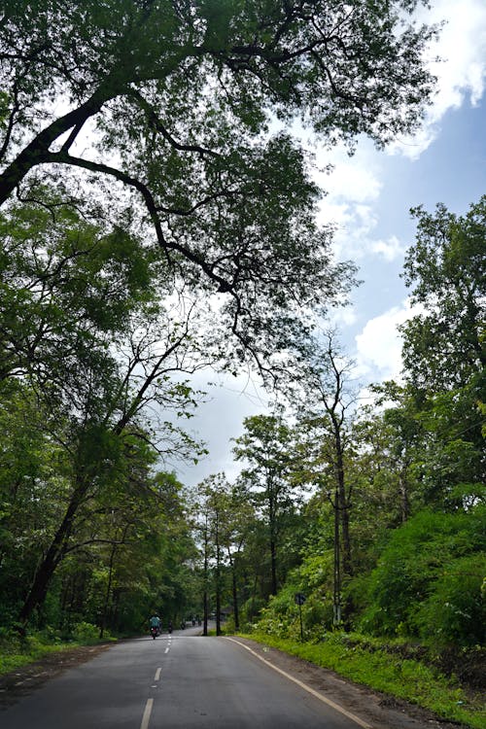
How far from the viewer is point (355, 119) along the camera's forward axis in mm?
8062

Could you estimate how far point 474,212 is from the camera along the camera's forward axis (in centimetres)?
2261

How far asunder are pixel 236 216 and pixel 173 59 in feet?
7.64

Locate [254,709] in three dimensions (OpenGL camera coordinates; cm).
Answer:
(17, -522, -766)

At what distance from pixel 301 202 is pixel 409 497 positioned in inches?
693

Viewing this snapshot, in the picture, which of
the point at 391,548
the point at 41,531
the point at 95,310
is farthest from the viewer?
the point at 41,531

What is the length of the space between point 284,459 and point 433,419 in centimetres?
622

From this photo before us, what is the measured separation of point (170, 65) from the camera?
635 cm

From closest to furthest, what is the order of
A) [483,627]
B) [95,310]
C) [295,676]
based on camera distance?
[95,310], [483,627], [295,676]

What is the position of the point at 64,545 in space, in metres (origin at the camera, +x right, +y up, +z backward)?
(-7.11, -7.23, -20.16)

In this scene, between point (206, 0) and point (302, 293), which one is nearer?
point (206, 0)

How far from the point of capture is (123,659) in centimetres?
1589

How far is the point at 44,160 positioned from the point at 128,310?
274cm

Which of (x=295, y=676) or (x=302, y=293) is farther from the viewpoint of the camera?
(x=295, y=676)

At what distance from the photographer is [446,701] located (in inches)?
301

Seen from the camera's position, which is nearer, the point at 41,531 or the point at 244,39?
the point at 244,39

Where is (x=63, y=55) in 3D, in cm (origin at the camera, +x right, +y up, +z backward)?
(-232, 400, -654)

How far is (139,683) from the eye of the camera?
1045cm

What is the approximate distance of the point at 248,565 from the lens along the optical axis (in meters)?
40.9

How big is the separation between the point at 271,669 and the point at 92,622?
33.9 metres

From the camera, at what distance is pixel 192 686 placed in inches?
391

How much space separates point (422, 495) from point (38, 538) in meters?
14.8

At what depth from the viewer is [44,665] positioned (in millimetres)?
14391
